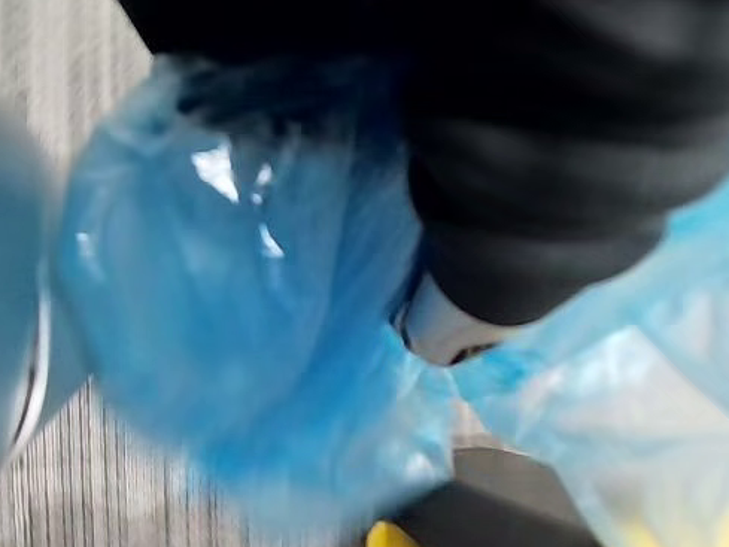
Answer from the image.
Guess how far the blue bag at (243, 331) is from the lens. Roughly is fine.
~12 centimetres.
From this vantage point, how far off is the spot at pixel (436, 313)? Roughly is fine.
~9 centimetres.
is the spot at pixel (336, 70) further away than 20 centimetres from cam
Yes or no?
No.
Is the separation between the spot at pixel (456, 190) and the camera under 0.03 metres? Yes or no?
No.
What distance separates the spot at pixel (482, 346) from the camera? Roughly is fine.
~9 centimetres.
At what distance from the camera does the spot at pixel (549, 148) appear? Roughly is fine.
~5 centimetres.
